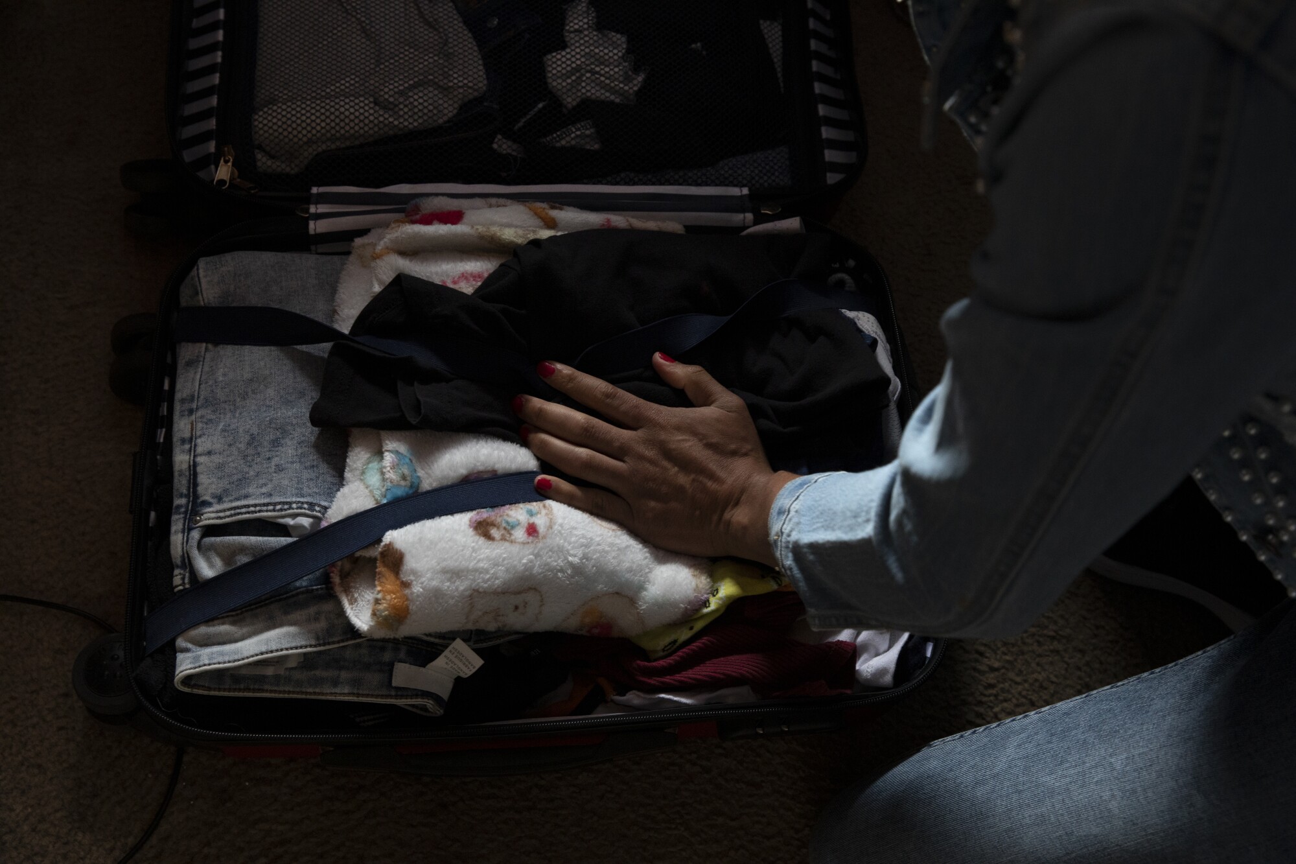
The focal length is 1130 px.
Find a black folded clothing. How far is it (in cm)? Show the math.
Location: (614, 300)
Endpoints: (334, 347), (871, 350)
Apparent size = sqrt((871 - 334)**2 + (350 - 347)**2) = 537 px
Actual size ~ 36.0 cm
Distance = focal length * actual size / apparent size = 1130 * 36.0 / 537 = 75.8 cm
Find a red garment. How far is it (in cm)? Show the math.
Location: (727, 654)
Endpoints: (556, 656), (854, 651)
Apparent size = sqrt((854 - 556)**2 + (656 - 651)**2) = 298 px
Actual size ~ 19.5 cm
Distance = focal length * actual size / apparent size = 1130 * 19.5 / 298 = 73.9 cm
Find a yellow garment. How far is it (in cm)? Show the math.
Location: (713, 605)
Endpoints: (643, 649), (766, 568)
Apparent size = sqrt((766 - 643)**2 + (649 - 568)**2) = 147 px
Actual size ~ 9.4 cm
Distance = focal length * actual size / apparent size = 1130 * 9.4 / 147 = 72.3 cm
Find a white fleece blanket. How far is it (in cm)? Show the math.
Location: (492, 540)
Endpoints: (415, 205), (527, 629)
Apparent size = sqrt((527 - 415)**2 + (629 - 205)**2) = 439 px
Actual size ~ 27.4 cm
Distance = focal length * actual size / apparent size = 1130 * 27.4 / 439 = 70.5 cm
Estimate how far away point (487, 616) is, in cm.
69.6
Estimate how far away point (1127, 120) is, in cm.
42.2
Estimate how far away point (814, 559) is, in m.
0.61
